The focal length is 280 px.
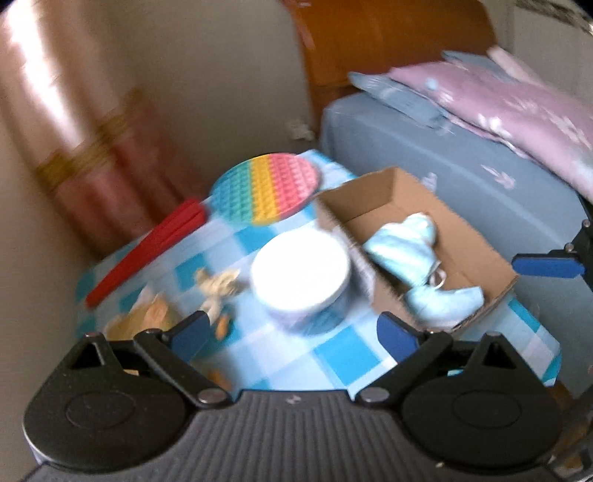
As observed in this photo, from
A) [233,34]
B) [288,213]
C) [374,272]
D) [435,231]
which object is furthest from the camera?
[233,34]

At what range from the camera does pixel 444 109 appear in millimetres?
742

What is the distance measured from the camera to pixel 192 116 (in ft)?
3.065

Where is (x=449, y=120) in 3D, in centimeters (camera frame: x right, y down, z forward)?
(52.7, -42.7, 75.3)

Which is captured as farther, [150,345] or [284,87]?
[284,87]

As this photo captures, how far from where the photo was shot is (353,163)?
1003 mm

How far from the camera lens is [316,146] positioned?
49.18 inches

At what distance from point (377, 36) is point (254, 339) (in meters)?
1.226

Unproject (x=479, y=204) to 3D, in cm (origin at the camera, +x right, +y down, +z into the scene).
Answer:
(46.2, -10.6, 56.9)

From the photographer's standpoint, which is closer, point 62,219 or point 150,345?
point 150,345

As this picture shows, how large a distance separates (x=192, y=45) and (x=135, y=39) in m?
0.220

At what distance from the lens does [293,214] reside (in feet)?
1.374

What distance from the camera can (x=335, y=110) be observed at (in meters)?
0.944

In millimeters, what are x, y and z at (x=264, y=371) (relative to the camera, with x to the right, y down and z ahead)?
(-30, 129, 267)

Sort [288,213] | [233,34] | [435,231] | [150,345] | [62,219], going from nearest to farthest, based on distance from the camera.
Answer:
1. [150,345]
2. [435,231]
3. [288,213]
4. [62,219]
5. [233,34]

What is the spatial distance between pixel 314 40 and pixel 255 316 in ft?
3.238

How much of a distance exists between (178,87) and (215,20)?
293 millimetres

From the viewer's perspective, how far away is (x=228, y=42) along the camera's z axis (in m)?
0.804

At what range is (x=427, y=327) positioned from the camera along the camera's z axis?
23.6 cm

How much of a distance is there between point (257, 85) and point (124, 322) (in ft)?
3.369

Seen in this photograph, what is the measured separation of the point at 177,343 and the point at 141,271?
1.177 ft

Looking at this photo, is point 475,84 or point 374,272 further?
point 475,84

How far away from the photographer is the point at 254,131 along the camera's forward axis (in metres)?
1.107
